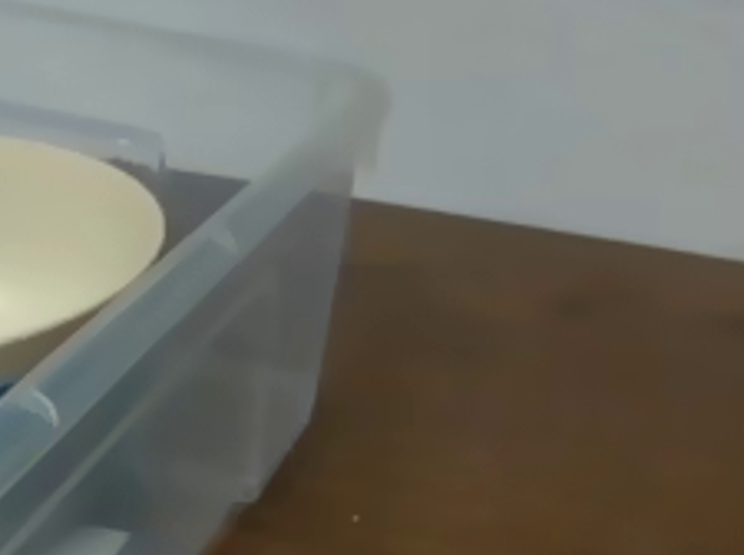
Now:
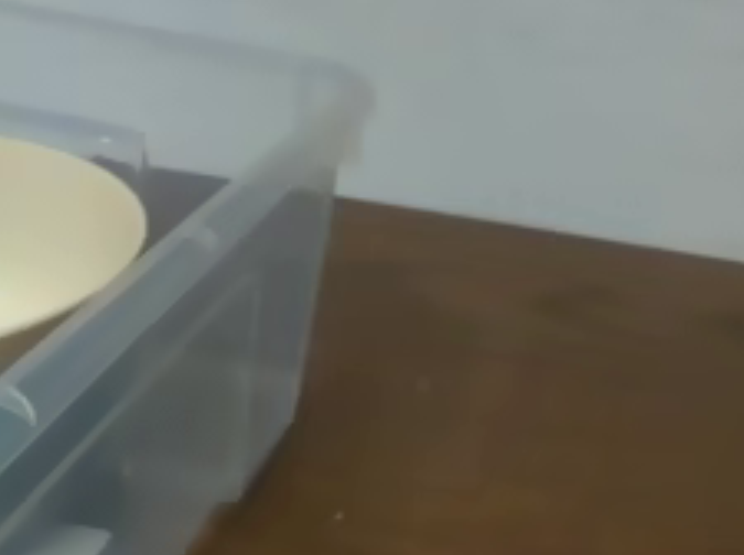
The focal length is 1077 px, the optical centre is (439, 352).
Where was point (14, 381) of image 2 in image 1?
[37, 383]
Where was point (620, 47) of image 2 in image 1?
[634, 49]
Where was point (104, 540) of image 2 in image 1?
[122, 541]
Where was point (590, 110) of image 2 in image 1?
[604, 111]
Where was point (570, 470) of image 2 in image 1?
[585, 472]
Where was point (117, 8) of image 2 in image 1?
[132, 10]
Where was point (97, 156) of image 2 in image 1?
[115, 159]
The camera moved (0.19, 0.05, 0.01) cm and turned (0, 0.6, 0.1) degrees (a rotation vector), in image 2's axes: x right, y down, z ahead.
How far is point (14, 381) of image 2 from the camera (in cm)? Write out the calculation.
In image 1: (37, 383)
Lens distortion: small
Without the rotation = (37, 383) rotated by (0, -0.6, -0.1) degrees = (24, 384)
Shift in x = 24 − 14 = 10 px
Pixels from centre = 24 − 439 = -415 px
Depth = (focal length × move right − pixels from centre × move ahead) ÷ shift = (1077 × 0.19 − (-415) × 0.01) ÷ 10 = (204.63 − (-4.15)) ÷ 10 = 208.78 ÷ 10 = 20.9 cm
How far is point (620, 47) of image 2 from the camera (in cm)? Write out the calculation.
In image 1: (634, 49)
Lens distortion: small
Without the rotation = (634, 49) rotated by (0, -0.6, -0.1) degrees = (622, 49)
Shift in x = 622 − 620 = 2 px, too small to triangulate
Estimated depth ≈ 57.5 cm
